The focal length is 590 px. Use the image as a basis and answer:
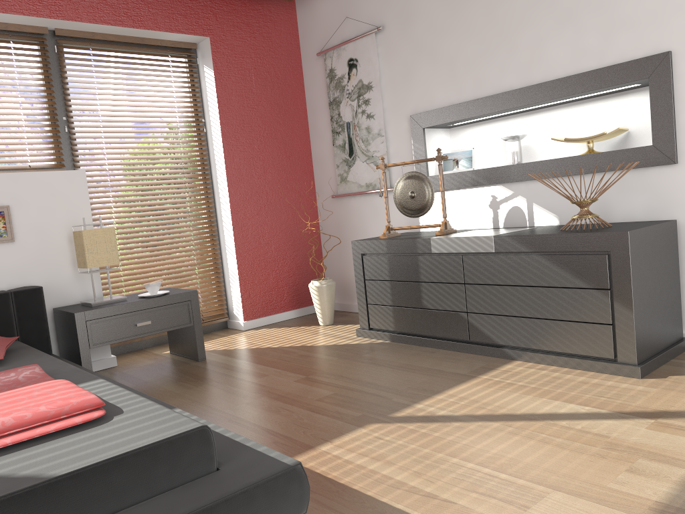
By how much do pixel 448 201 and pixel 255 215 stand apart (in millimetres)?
1466

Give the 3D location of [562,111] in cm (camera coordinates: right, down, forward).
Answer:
(126, -83, 339)

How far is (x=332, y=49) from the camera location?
436 centimetres

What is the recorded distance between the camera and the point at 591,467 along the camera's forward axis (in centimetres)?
172

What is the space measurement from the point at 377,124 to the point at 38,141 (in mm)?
2177

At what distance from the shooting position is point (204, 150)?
4340 millimetres

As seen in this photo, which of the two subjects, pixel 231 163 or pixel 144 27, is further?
pixel 231 163

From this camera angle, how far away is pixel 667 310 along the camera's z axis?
2.65 metres

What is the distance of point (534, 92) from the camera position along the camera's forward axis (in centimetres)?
321

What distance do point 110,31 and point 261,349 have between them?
2.27 metres

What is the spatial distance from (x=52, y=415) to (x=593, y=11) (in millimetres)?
2930

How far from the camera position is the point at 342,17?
428 centimetres

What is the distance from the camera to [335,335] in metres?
3.84

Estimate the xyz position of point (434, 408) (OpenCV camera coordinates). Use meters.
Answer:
(0.36, 0.60, 2.34)

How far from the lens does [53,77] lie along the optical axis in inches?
146

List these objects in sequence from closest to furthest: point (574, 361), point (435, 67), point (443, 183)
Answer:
point (574, 361) < point (443, 183) < point (435, 67)

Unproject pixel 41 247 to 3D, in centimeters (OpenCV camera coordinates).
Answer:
(-171, -5, 337)

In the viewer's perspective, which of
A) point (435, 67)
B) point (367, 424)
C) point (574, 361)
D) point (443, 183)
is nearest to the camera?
point (367, 424)

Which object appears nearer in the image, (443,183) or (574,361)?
(574,361)

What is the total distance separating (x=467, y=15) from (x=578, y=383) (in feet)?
7.27

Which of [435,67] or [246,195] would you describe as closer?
[435,67]

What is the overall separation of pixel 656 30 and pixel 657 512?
7.24 ft

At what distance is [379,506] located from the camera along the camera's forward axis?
163 centimetres
